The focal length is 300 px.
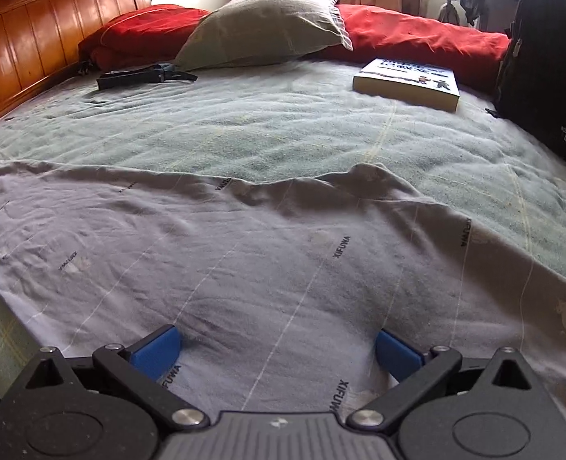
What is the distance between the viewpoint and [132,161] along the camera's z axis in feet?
0.955

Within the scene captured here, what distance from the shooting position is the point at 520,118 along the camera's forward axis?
1.389 ft

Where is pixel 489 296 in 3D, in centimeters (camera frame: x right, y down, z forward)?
(12.5, 3.7, 15.0)

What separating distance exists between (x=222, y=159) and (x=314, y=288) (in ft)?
0.554

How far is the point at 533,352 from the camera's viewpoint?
12.1cm

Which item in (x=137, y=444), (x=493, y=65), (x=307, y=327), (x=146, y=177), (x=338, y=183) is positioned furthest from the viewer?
(x=493, y=65)

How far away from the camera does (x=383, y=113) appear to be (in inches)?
14.75

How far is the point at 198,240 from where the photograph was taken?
0.630ft

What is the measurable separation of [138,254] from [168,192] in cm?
6.9

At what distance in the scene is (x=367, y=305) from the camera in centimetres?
15.2

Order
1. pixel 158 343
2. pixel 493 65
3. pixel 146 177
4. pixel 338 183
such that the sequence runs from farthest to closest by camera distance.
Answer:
pixel 493 65 → pixel 146 177 → pixel 338 183 → pixel 158 343

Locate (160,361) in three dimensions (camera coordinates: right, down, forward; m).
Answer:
(-0.049, 0.052, 0.107)

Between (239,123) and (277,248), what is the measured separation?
21.3cm

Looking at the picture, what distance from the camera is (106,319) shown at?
0.148 m

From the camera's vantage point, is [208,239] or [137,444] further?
[208,239]

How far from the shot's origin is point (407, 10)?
1295 mm

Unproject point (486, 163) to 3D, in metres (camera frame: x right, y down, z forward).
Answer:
(0.229, -0.081, 0.284)

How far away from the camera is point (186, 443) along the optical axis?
0.044 m

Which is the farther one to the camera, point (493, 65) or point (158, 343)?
point (493, 65)

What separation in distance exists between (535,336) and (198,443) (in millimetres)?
189

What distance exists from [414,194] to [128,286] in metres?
0.203

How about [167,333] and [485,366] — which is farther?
[167,333]

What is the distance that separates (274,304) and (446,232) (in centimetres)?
12.0
